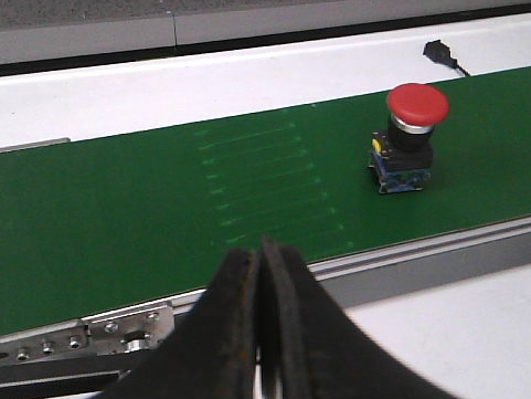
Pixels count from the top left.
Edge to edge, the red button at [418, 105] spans 0.04m.
